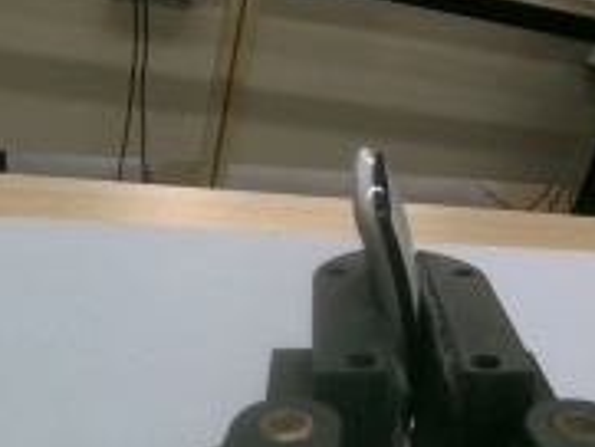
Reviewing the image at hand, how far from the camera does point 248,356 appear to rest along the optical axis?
295 millimetres

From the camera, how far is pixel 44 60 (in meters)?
1.289

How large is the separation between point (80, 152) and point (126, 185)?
3.240ft

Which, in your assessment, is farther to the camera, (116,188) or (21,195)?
(116,188)

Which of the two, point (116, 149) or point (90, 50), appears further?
point (116, 149)

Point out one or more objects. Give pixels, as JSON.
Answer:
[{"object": "spoon handle", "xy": [379, 218]}]

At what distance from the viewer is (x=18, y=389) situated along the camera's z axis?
251mm

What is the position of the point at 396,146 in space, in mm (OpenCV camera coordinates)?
(231, -178, 1673)

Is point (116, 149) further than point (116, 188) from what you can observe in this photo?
Yes

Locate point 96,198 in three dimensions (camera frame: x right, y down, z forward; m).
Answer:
(-0.121, -0.014, 0.439)

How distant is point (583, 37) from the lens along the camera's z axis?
4.130ft

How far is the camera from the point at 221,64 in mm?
1425

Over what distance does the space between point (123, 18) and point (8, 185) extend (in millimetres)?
950

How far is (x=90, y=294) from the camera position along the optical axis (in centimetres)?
31.1

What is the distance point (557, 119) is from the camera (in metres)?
1.800

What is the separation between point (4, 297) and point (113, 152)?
1164 millimetres

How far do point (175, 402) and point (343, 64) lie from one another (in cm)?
133.1

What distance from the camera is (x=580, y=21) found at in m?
1.257
